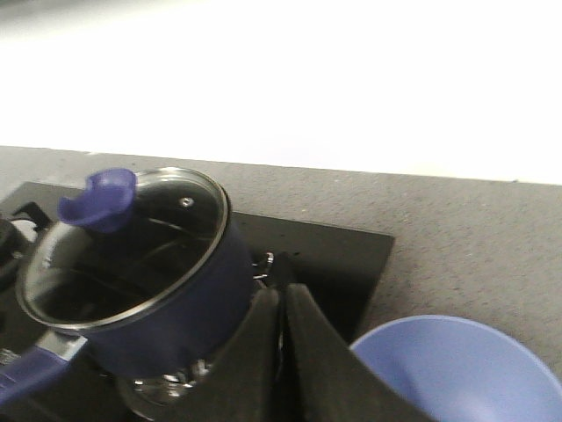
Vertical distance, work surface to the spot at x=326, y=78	13.6 cm
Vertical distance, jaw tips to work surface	26.3 cm
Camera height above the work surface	36.0 cm
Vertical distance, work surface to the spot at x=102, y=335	14.7 cm
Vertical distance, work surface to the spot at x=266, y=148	3.2 cm
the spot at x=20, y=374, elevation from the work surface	14.8 cm
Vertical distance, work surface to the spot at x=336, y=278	0.0 cm
